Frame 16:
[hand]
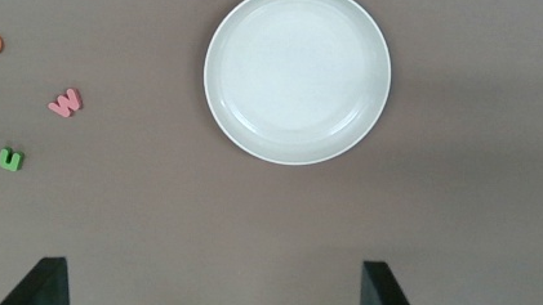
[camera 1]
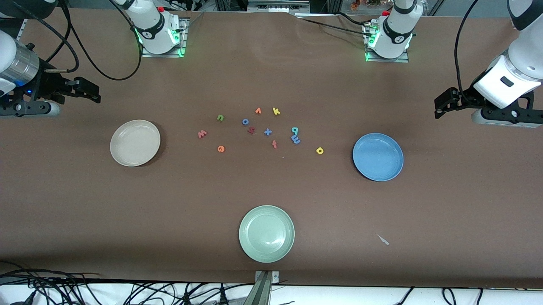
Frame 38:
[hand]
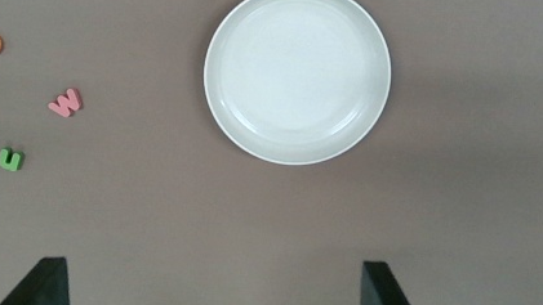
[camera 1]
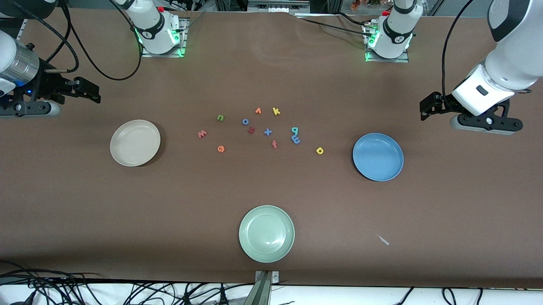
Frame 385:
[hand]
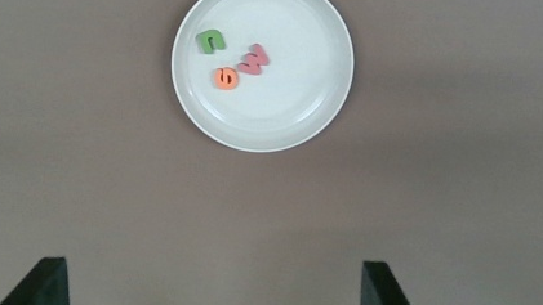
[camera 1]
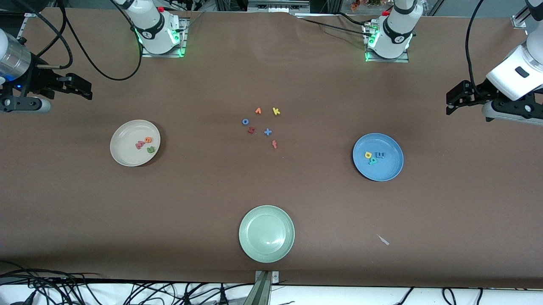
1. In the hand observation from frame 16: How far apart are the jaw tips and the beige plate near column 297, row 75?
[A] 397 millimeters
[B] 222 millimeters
A
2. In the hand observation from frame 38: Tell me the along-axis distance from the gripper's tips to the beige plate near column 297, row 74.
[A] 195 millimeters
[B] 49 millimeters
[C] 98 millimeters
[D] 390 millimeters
D
